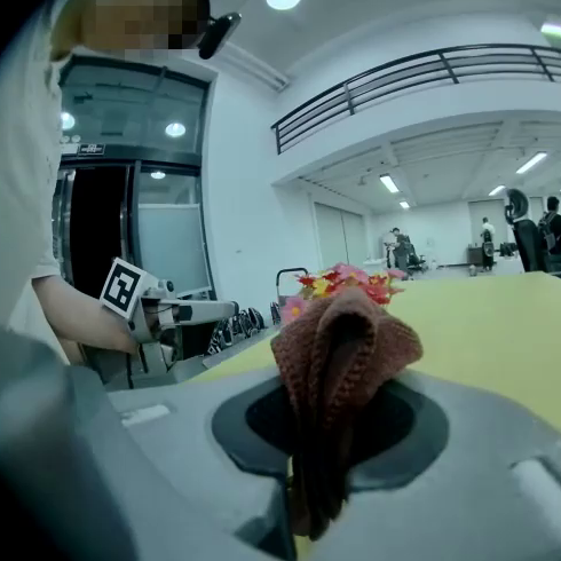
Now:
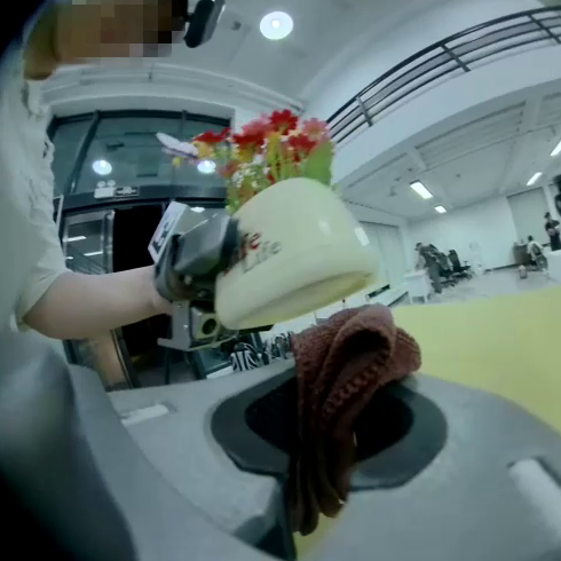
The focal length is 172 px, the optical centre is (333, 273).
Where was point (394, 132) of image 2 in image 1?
[374, 125]
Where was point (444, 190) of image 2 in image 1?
[411, 187]
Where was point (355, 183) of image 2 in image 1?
[327, 167]
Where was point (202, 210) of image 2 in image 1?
[162, 176]
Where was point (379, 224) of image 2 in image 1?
[345, 211]
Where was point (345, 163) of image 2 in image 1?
[321, 145]
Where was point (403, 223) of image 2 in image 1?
[367, 213]
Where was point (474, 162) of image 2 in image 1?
[443, 165]
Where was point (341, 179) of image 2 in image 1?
[315, 160]
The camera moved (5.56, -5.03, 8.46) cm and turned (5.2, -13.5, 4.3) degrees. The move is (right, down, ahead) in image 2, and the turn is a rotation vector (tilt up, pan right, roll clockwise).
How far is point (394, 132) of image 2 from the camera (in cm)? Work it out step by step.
In image 1: (374, 125)
Lens distortion: too large to triangulate
Depth by eye ≈ 172.4 cm
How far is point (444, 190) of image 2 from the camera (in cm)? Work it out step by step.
In image 1: (411, 187)
Lens distortion: too large to triangulate
Depth by eye ≈ 395.0 cm
